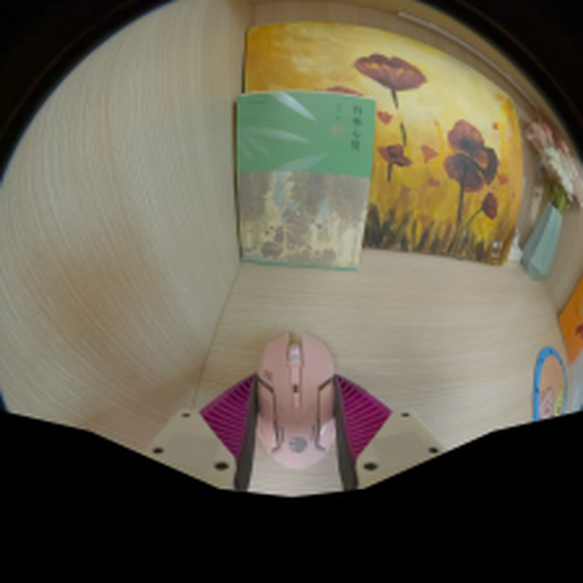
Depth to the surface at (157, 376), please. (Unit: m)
Somewhere near 0.136 m.

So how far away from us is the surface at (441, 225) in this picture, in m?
0.290 m or so.

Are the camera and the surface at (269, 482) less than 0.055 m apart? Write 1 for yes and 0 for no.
0

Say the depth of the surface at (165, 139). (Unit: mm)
The depth is 114 mm.

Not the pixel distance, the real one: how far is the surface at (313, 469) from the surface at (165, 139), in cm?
roughly 27.9 cm

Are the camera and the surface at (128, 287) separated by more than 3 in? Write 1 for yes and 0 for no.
1

